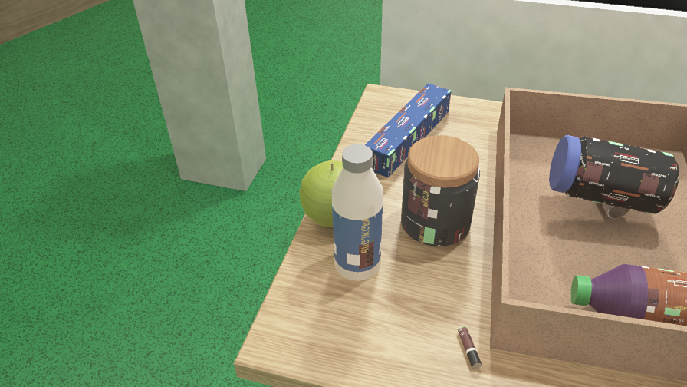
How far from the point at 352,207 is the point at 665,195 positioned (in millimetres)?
356

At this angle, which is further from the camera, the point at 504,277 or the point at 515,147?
the point at 515,147

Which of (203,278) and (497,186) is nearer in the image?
(497,186)

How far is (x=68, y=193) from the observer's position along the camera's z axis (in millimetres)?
2005

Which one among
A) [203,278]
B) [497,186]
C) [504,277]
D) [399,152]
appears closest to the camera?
[504,277]

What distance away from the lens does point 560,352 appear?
1.899 feet

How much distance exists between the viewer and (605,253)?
0.686 metres

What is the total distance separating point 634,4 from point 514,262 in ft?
6.371

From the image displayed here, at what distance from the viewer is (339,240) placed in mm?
635

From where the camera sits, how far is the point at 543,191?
76.7 centimetres

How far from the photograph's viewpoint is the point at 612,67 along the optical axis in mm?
990

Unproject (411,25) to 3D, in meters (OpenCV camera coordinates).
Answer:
(0.120, -0.297, 1.042)

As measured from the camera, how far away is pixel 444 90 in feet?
2.897

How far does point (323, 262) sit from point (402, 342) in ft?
0.455

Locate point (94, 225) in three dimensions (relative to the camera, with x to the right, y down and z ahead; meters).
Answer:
(-0.801, 0.102, 1.890)

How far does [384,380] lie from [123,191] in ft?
5.418

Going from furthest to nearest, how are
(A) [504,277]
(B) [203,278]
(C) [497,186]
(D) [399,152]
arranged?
(B) [203,278] > (D) [399,152] > (C) [497,186] > (A) [504,277]

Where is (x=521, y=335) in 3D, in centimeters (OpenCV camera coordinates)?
(17.3, 13.8, 57.3)

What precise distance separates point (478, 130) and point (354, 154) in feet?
1.176

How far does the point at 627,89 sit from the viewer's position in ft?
3.306

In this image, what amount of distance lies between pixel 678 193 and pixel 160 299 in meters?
1.348

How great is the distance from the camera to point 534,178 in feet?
2.580

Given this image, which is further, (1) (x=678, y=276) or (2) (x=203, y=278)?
(2) (x=203, y=278)
